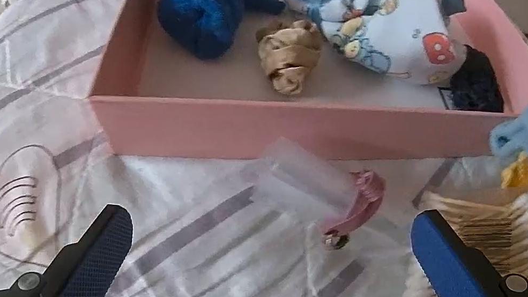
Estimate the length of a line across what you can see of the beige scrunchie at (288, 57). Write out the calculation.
Real span ~ 3.6 cm
Edge pixels: (260, 60), (320, 55)
Apparent span = sqrt((320 - 260)**2 + (60 - 55)**2) = 60 px
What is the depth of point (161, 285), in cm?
13.2
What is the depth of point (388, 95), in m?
0.219
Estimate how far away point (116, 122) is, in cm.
14.8
